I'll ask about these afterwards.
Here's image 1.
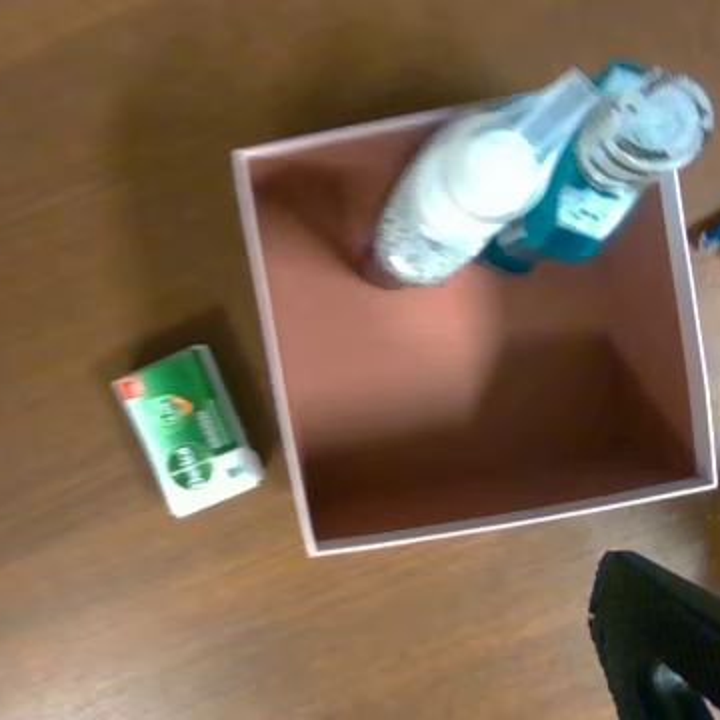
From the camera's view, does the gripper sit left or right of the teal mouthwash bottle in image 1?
left
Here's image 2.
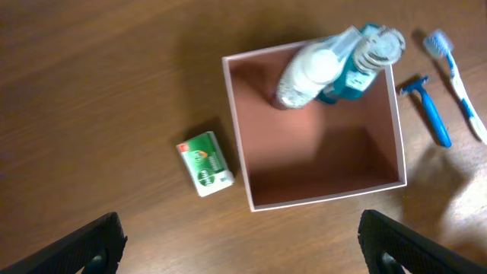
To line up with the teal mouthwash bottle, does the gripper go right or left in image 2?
right
